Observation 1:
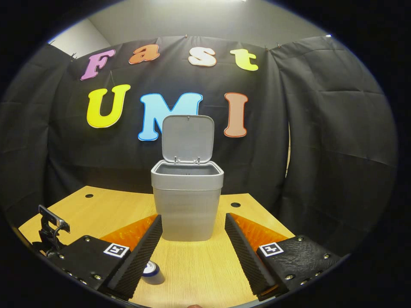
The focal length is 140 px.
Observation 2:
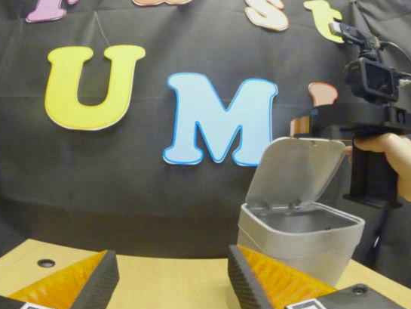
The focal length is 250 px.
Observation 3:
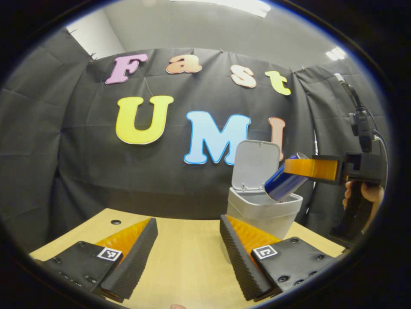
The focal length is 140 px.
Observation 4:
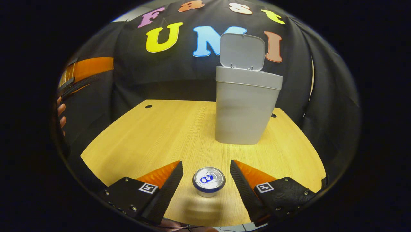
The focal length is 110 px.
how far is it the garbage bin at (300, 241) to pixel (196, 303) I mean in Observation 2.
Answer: 35.7 centimeters
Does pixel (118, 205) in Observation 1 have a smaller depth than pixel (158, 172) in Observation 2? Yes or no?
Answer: Yes
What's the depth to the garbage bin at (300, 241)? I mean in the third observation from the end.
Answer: 34.9 centimeters
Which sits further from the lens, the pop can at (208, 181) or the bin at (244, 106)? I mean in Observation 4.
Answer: The bin
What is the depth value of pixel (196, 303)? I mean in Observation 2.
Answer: 51.0 centimeters
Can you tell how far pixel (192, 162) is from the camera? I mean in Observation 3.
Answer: 74.8 centimeters
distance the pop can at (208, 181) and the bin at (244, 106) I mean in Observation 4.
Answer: 24.1 centimeters
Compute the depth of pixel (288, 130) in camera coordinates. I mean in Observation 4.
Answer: 42.8 centimeters
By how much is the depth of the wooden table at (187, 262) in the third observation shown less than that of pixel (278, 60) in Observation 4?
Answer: 13.2 centimeters
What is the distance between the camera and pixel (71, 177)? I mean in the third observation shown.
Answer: 60.7 centimeters
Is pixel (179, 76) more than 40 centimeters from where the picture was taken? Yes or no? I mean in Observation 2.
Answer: Yes
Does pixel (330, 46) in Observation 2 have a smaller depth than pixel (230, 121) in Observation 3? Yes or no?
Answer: No
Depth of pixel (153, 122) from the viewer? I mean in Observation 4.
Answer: 48.9 centimeters
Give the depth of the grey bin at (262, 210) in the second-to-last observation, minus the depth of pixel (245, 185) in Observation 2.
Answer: -48.1 centimeters
